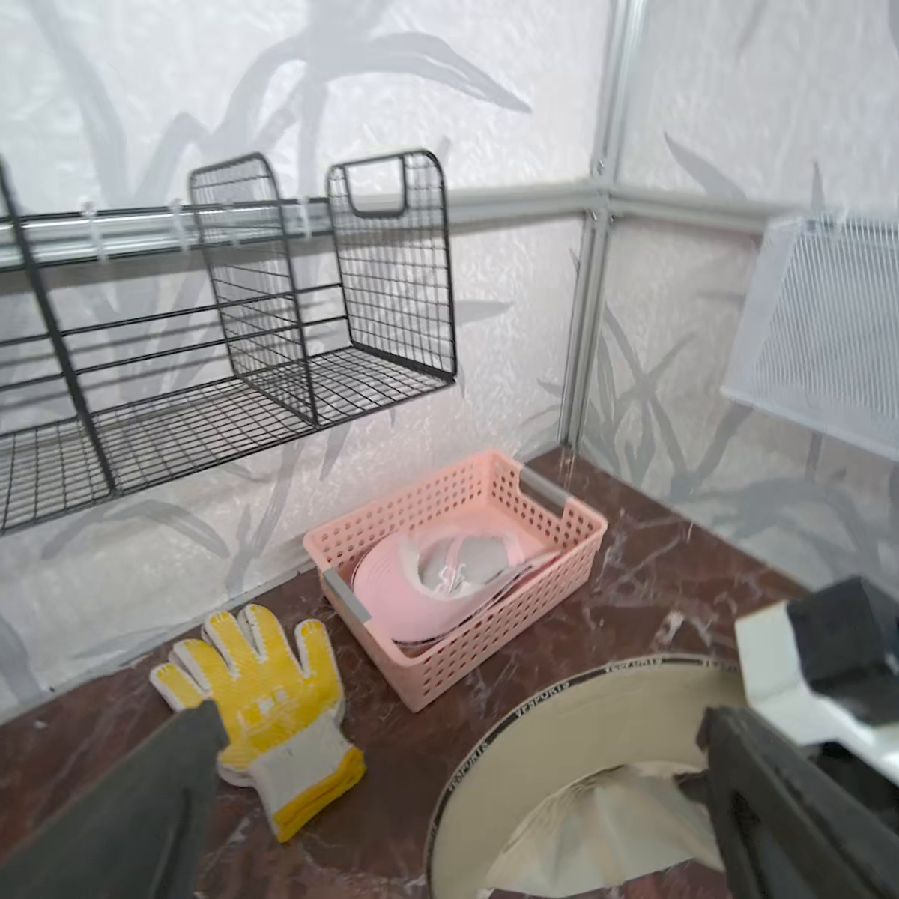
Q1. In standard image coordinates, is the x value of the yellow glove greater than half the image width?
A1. No.

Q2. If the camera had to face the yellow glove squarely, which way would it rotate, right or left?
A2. Left.

